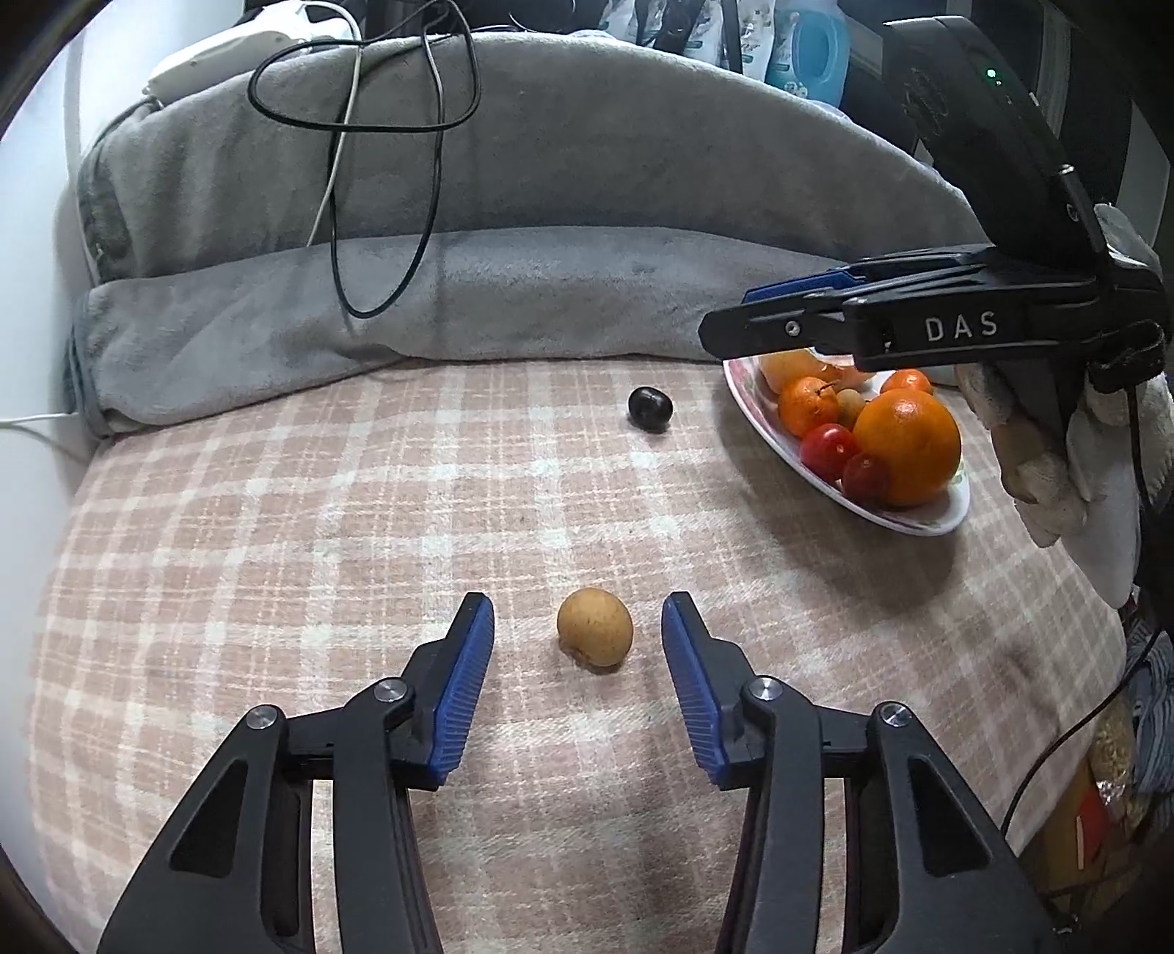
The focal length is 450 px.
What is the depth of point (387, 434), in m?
0.214
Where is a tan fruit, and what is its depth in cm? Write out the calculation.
Position in the image: (595, 626)
Edges: (558, 610), (632, 646)
Span in pixels = √((632 - 558)² + (646 - 610)²) = 82 px
Actual span ≈ 2.8 cm
Distance = focal length · actual span / span in pixels = 450 · 2.8 / 82 = 15.4 cm
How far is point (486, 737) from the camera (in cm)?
13.3
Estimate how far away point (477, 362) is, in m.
0.260
